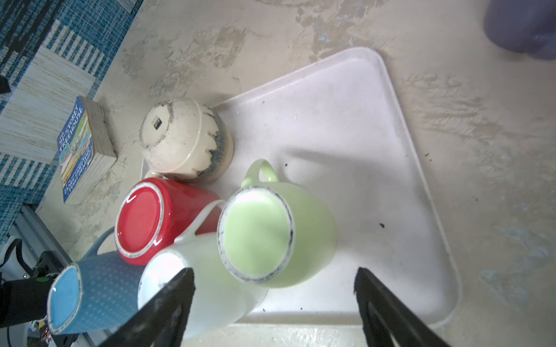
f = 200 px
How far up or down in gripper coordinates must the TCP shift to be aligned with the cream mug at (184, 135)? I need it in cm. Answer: Up 2.6 cm.
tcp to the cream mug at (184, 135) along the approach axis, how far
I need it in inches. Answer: 5.6 in.
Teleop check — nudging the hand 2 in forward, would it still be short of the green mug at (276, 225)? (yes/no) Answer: No.
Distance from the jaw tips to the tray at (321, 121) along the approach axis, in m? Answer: 0.176 m.
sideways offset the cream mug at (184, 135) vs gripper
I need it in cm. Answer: Left 9.4 cm.
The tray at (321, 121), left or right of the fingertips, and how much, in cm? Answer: Right 6.0 cm.
